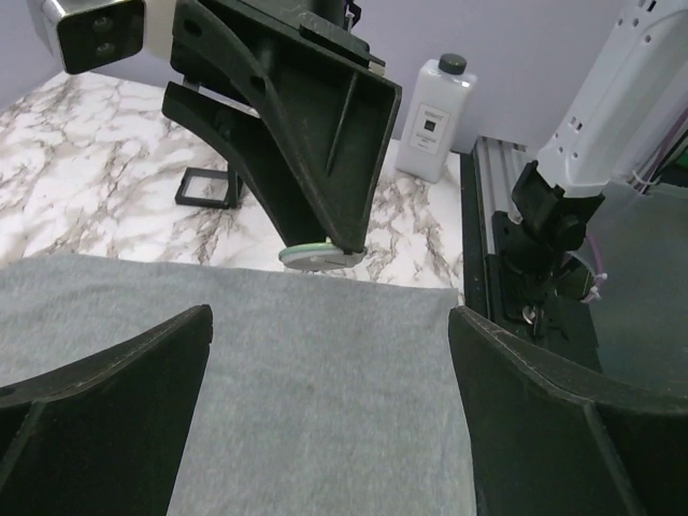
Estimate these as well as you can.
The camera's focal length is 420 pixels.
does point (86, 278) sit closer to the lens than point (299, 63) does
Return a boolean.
false
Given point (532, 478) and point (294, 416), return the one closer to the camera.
point (532, 478)
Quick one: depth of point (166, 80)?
about 29.8 inches
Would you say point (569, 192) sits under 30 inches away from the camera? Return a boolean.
true
